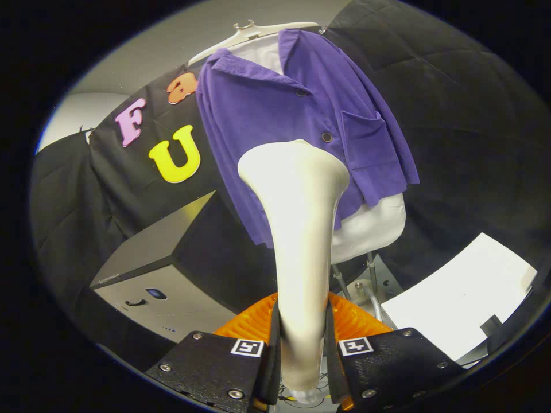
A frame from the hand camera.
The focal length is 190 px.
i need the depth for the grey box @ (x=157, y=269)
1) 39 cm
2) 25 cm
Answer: 2)
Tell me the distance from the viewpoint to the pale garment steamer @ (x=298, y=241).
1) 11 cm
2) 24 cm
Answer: 1)
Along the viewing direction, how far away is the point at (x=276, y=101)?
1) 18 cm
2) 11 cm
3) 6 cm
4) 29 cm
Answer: 4)
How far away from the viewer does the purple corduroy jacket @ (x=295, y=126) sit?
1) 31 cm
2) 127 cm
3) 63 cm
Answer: 1)
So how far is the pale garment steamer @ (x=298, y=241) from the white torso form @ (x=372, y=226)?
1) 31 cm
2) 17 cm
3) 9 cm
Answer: 1)
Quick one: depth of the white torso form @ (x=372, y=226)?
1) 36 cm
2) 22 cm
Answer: 1)
